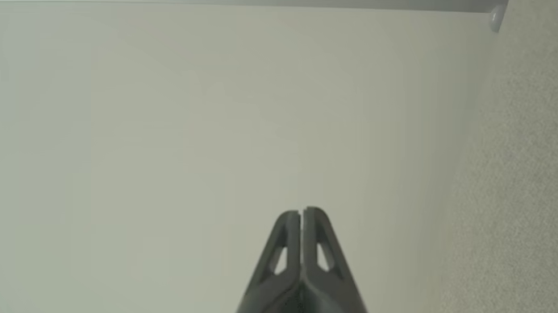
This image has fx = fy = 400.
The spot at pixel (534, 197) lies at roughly 237 mm from the camera.
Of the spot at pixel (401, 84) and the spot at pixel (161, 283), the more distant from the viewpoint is the spot at pixel (161, 283).
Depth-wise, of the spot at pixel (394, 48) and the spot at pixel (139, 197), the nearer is the spot at pixel (394, 48).
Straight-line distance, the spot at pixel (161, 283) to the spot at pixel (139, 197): 227 mm.
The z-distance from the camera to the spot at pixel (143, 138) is 690 mm.
